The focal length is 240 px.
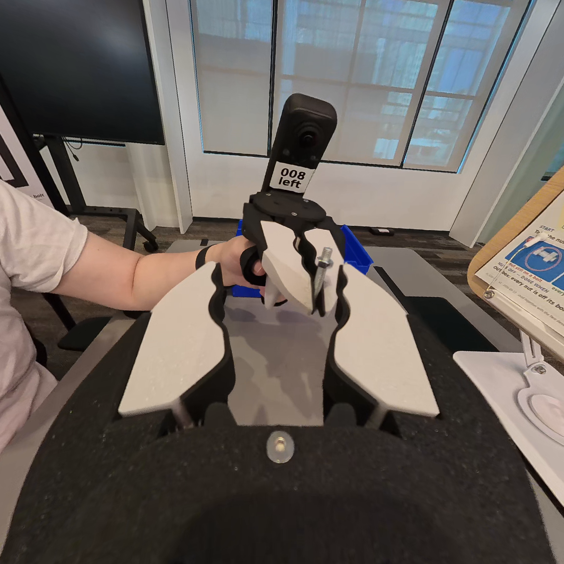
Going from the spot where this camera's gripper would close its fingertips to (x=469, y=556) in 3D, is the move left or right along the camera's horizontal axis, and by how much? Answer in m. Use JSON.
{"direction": "right", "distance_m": 0.030}

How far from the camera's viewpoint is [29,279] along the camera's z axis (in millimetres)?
317

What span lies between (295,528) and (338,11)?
3.17 m

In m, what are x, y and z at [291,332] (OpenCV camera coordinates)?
(0.017, 0.091, 0.424)

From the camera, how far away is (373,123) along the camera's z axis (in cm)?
252.4

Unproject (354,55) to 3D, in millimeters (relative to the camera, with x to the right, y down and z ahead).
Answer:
(680, -2127, 2223)

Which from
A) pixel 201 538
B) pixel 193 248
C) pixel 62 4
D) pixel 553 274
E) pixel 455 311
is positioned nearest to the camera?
pixel 201 538

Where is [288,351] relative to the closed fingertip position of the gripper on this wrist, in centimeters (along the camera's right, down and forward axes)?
(1.2, 12.4, 24.5)

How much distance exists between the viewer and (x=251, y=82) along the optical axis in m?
2.28

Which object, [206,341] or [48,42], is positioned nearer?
[206,341]

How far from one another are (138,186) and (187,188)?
0.50 metres

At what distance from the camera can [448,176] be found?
109.58 inches

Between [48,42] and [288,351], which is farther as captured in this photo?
[48,42]

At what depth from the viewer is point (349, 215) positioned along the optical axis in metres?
2.97

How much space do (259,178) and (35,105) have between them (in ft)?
5.93

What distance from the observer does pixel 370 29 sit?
2.13m

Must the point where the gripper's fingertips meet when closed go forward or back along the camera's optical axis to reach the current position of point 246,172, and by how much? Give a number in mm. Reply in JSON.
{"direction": "forward", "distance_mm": 2501}

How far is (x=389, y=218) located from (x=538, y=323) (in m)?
3.08

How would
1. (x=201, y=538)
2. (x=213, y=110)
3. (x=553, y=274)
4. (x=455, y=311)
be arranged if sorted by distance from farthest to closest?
(x=213, y=110) → (x=455, y=311) → (x=553, y=274) → (x=201, y=538)

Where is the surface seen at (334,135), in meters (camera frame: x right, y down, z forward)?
(0.568, -1.590, 2.563)

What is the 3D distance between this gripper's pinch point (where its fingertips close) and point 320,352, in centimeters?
28.7

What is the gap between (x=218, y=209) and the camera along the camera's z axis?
2849 mm

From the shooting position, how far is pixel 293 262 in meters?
0.16

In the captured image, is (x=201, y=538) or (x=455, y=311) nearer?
(x=201, y=538)

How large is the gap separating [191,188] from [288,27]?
5.657ft

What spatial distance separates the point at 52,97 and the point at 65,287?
5.061 ft
